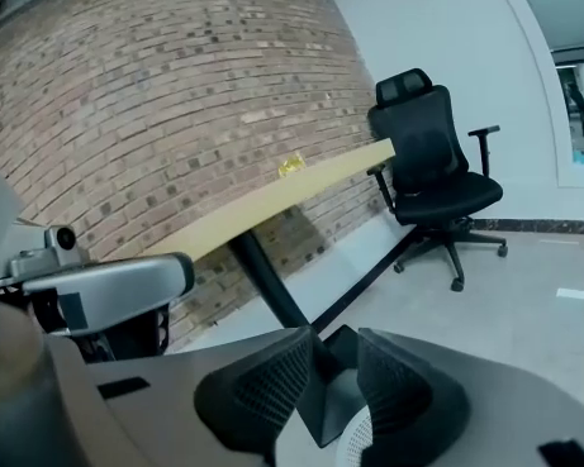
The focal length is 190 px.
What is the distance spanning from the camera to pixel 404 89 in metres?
0.87

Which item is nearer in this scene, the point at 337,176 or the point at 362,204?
the point at 337,176

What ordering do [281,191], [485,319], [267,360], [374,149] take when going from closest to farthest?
[267,360] < [281,191] < [374,149] < [485,319]

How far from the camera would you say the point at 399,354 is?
6.5 centimetres

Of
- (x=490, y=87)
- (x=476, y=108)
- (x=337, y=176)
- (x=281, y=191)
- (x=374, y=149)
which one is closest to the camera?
(x=281, y=191)

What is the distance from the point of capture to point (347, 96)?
3.391 ft

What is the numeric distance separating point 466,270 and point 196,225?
116.6 centimetres

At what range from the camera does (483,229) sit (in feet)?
2.96

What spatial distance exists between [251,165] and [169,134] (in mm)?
360

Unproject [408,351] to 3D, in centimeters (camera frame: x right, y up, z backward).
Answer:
(4.9, -5.3, -6.6)

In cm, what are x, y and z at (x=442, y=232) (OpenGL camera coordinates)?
(86.0, 0.8, -88.5)

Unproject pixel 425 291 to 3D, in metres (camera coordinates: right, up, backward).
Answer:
(0.669, -0.307, -0.802)

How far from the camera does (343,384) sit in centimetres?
56.4

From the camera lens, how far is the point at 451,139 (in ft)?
2.61

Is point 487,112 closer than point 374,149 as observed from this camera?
No

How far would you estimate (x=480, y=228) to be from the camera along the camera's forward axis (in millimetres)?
919

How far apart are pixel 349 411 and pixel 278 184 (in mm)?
704

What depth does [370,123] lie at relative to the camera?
1.10 meters

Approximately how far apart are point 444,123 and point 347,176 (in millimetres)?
1089

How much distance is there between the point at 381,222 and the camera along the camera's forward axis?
1165mm

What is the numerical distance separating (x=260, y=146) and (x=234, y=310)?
0.73m

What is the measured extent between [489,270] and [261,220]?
3.699 ft

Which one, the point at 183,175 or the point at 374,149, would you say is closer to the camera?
the point at 374,149
